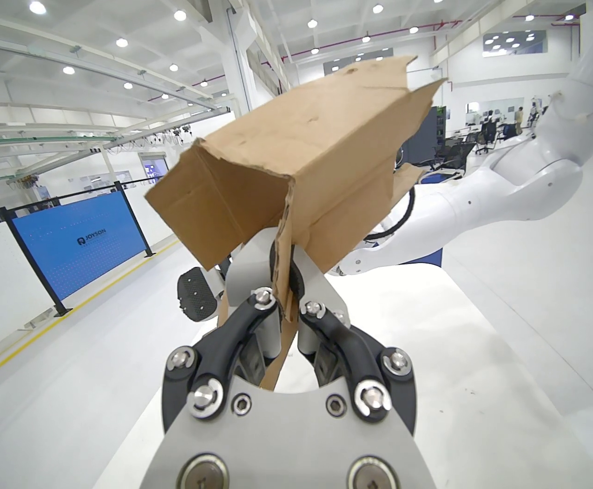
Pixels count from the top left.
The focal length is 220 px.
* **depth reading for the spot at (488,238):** 2.20 m.
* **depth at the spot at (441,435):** 0.25 m.
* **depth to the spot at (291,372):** 0.37 m.
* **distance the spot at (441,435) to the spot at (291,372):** 0.22 m.
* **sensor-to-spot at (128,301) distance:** 2.14 m.
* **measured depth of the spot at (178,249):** 3.43 m.
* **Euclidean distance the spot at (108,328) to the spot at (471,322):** 2.41 m.
